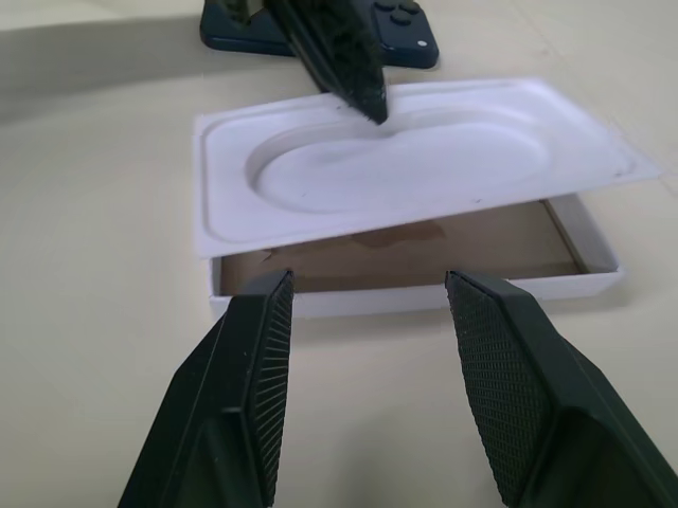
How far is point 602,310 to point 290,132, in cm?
16.1 centimeters.
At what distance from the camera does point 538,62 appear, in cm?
32.1 centimeters.
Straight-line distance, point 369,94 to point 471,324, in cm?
12.5 centimeters.
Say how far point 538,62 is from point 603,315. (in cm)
22.4 centimeters.
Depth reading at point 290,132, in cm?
17.8 centimeters.
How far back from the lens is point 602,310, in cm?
18.9 centimeters.
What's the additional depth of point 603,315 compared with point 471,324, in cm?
10.2 centimeters.
